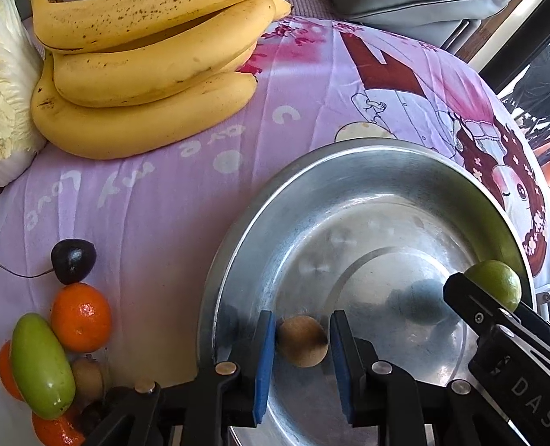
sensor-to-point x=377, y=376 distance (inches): 2.6
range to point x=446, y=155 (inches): 7.7
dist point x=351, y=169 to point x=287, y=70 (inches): 5.0
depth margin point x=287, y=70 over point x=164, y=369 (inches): 3.6
